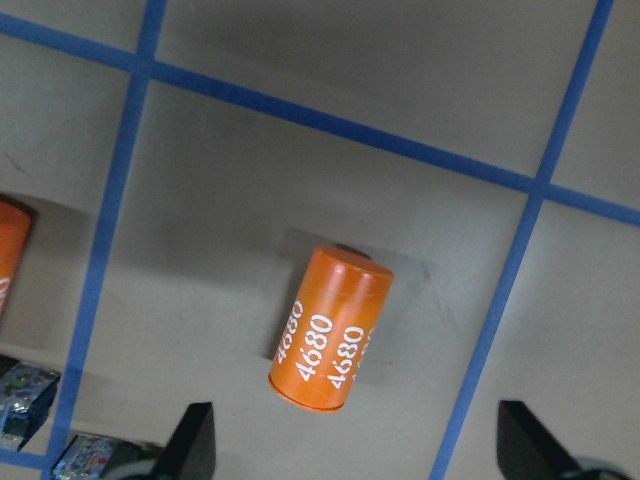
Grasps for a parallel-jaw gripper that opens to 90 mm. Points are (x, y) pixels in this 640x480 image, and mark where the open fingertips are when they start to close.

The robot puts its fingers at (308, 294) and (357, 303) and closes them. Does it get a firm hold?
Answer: No

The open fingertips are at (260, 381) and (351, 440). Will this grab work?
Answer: No

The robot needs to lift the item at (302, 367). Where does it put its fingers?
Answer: [[271, 301], [378, 336]]

